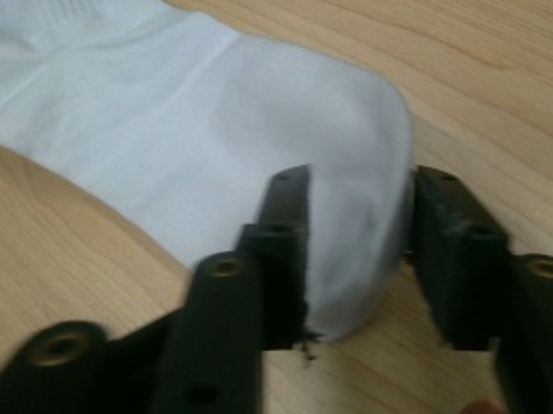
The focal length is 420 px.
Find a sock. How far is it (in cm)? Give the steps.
Position in the image: (166, 106)
Edges: (127, 214), (225, 26)
Apparent size = sqrt((225 - 127)^2 + (214 - 26)^2) = 212 px
True size ≈ 8.3 cm
Depth = focal length * true size / apparent size = 420 * 8.3 / 212 = 16.4 cm
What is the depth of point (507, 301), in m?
0.069
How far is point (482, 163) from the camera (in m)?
0.140
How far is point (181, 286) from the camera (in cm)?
14.0
